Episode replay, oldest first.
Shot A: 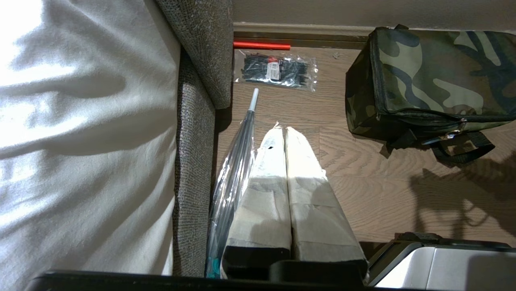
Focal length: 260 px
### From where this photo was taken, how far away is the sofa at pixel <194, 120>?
Around 398 mm

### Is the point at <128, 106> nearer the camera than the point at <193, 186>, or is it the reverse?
The point at <128, 106>

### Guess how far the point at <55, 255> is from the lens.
Around 150 mm

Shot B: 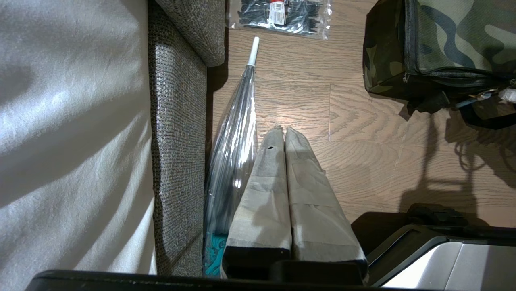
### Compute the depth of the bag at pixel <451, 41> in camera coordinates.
Around 420 mm

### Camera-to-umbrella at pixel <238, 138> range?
Around 569 mm

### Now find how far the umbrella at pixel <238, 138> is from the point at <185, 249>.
Around 265 mm

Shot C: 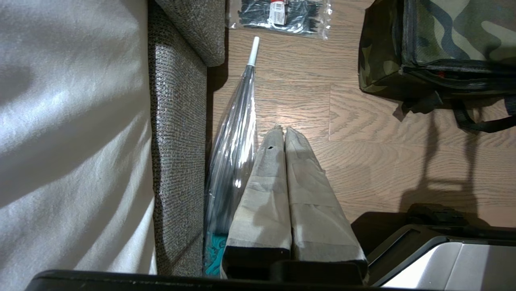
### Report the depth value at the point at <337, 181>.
Around 594 mm

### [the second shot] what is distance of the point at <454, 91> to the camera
Around 464 mm

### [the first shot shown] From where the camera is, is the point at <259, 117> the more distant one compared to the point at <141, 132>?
Yes

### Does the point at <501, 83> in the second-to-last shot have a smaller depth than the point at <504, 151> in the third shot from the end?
Yes

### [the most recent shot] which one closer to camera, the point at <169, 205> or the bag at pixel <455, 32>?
The point at <169, 205>

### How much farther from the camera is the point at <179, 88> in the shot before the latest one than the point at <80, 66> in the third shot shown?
165 mm

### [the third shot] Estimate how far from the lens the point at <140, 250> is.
Around 243 mm

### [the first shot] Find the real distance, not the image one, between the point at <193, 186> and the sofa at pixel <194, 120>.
Around 103 mm

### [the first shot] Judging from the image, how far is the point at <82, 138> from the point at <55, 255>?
Around 70 mm

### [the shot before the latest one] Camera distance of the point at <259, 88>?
Around 608 mm

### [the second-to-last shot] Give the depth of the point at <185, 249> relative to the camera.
Around 376 mm

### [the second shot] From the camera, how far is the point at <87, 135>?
Around 172 mm

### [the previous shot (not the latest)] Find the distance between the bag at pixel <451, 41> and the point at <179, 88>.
Around 439 mm

